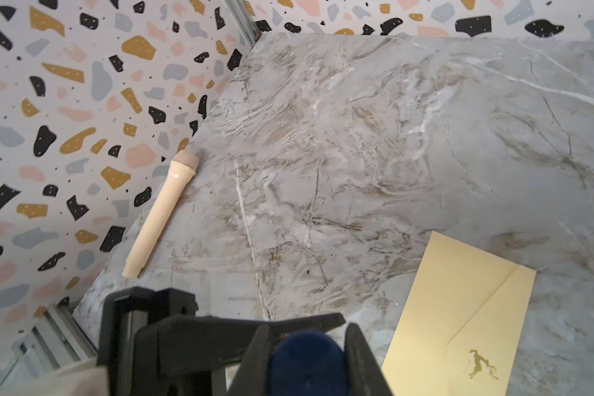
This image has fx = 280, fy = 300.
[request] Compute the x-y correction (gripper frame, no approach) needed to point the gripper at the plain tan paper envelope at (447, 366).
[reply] right: 149 millimeters / down: 207 millimeters
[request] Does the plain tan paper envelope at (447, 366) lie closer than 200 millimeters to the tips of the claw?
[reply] nope
